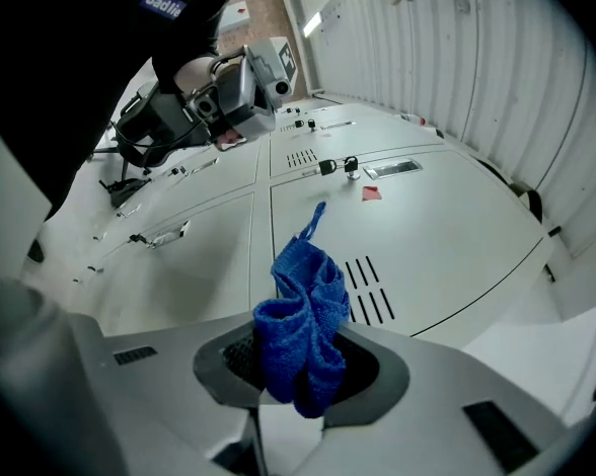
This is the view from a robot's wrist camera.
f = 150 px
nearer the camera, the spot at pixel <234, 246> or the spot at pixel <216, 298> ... The spot at pixel <216, 298>
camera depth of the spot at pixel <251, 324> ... 74 millimetres
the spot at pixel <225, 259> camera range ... 192 millimetres
